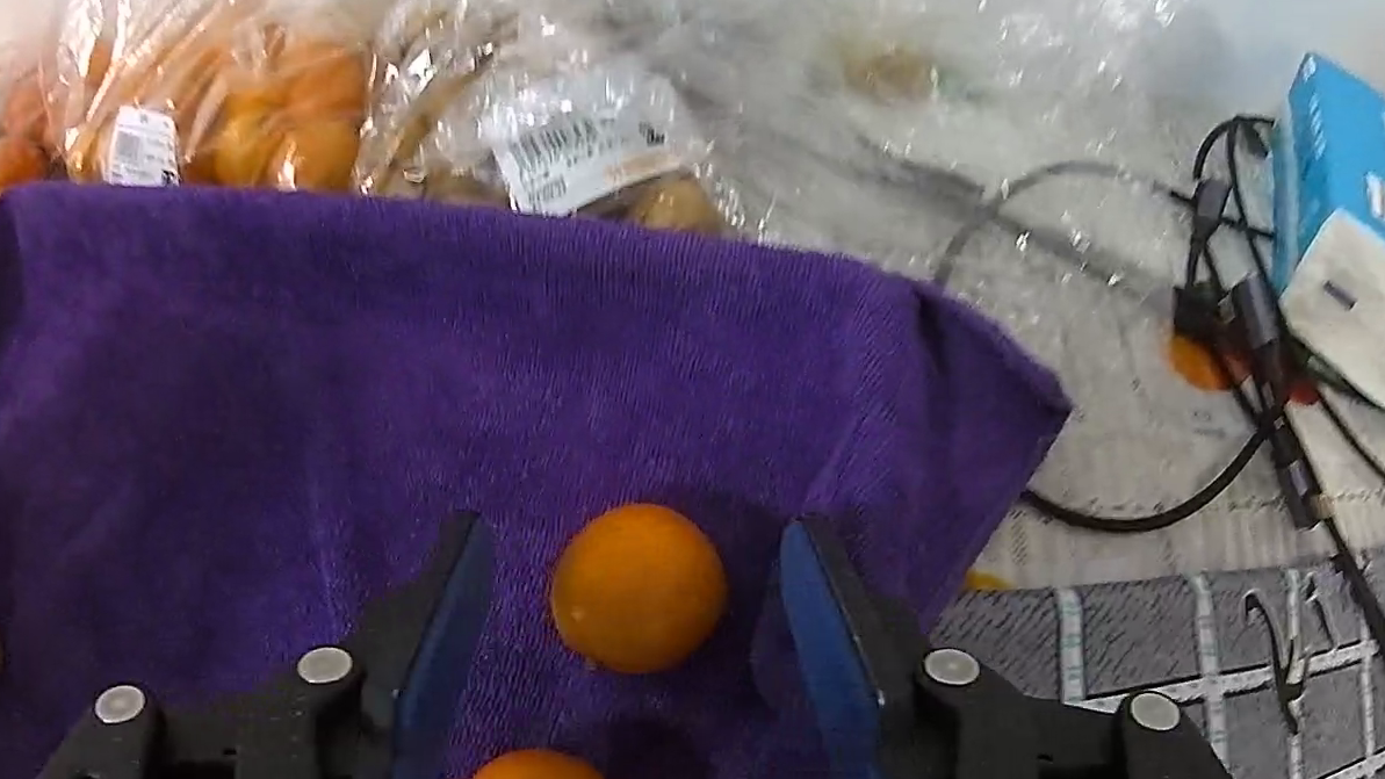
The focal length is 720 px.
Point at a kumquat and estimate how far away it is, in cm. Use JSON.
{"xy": [639, 583], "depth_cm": 12.8}
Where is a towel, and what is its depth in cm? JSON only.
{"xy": [390, 369], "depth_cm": 18.6}
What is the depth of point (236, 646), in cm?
14.7
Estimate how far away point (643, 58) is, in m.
0.19
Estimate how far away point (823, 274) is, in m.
0.16
